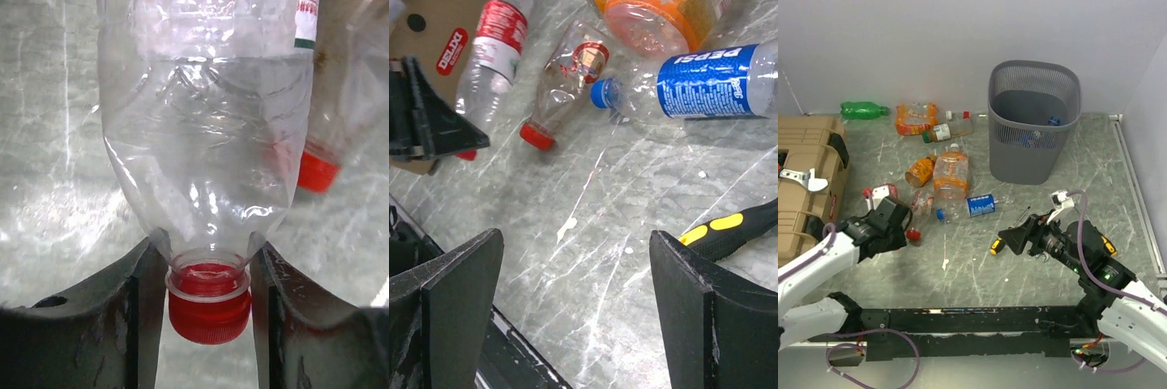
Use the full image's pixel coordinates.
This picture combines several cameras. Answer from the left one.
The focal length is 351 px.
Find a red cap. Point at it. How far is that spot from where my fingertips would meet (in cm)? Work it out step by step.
Where the fingertips would meet: pixel (210, 237), depth ≈ 14.9 cm
Red cap: pixel (318, 172), depth ≈ 17.3 cm
Ahead = object depth - fingertip depth = 17.3 - 14.9 = 2.4 cm
Right of the fingertips ≈ 5.2 cm
Down from the fingertips ≈ -3.0 cm
Straight-line distance = sqrt(ahead^2 + right^2 + down^2) = sqrt(2.4^2 + 5.2^2 + (-3.0)^2) = 6.5 cm
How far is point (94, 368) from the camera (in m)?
0.062
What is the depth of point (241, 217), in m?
0.115
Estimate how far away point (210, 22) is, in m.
0.103
